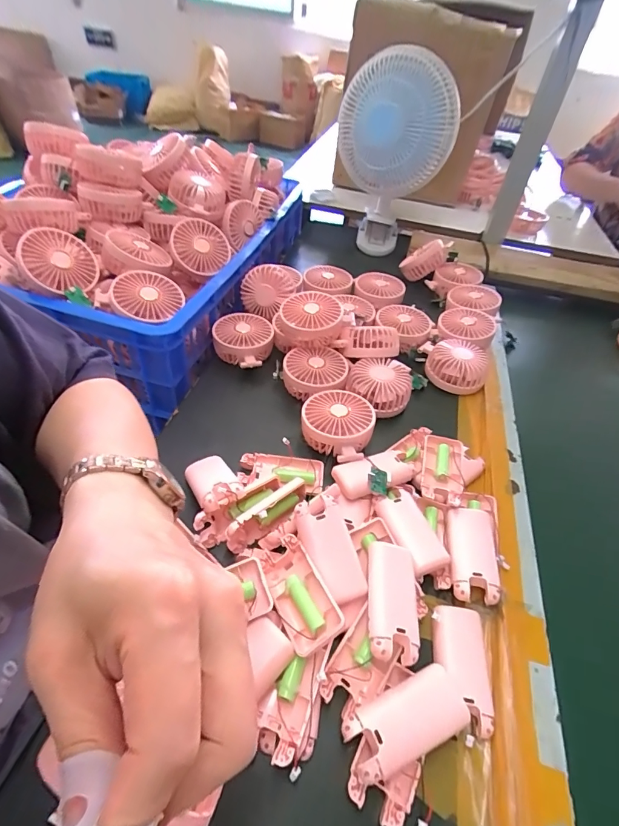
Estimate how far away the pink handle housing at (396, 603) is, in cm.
35.3
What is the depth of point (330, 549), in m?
0.365
